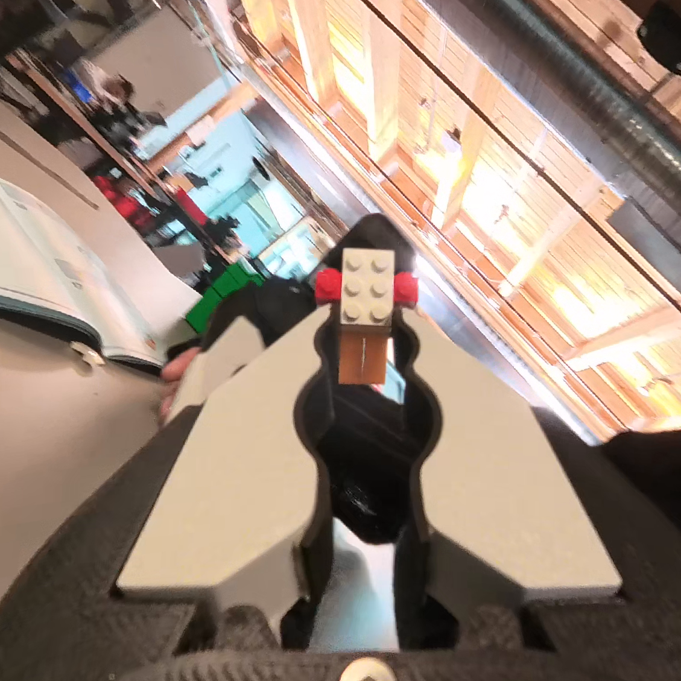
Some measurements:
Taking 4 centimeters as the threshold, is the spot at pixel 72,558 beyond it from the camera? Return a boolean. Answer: true
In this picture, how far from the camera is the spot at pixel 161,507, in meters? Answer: 0.075 meters
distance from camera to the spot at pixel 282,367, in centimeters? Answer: 10.7 centimeters
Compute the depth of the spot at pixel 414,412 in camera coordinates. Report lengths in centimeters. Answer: 10.7 centimeters
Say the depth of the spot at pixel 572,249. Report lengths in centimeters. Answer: 476.4 centimeters
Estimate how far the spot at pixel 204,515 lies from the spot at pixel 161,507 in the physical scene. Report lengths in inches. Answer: 0.3 inches
